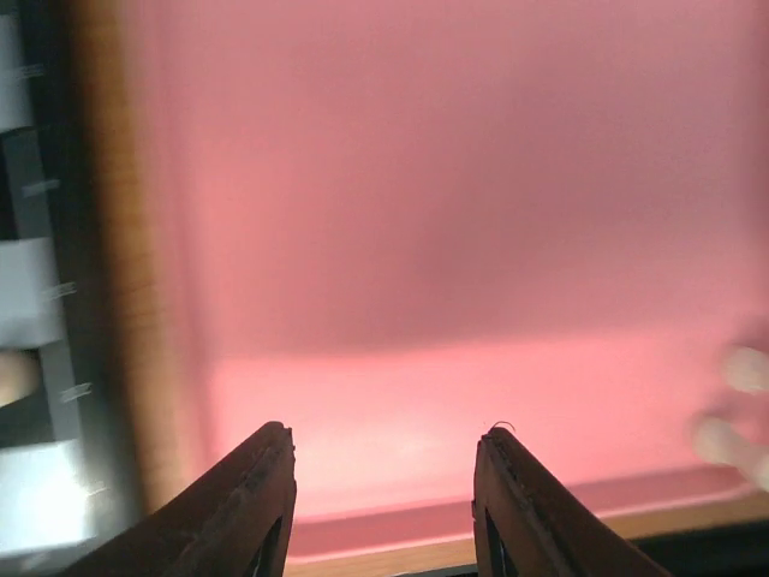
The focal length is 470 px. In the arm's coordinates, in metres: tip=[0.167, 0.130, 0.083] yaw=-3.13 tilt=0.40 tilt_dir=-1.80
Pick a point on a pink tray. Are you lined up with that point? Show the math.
Pink tray: pixel (449, 216)
Where the gripper would land: (371, 369)
Gap right in the image ≈ 0.028 m
Gap up in the image ≈ 0.055 m
Image right, in the arm's axes = (cos(yaw), sin(yaw)) = (cos(-3.13), sin(-3.13)) = (-1.000, -0.012)
Image up, in the arm's axes = (-sin(yaw), cos(yaw)) = (0.012, -1.000)
Move = gap right × image right + gap up × image up = 0.028 × (-1.000, -0.012) + 0.055 × (0.012, -1.000) = (-0.027, -0.055) m
Target = tip + move = (0.167, 0.130) + (-0.027, -0.055) = (0.140, 0.075) m
Distance to move = √((-0.027)² + (-0.055)²) = 0.061 m
Lined up (within 0.02 m)? 0.061 ≥ 0.02, so no
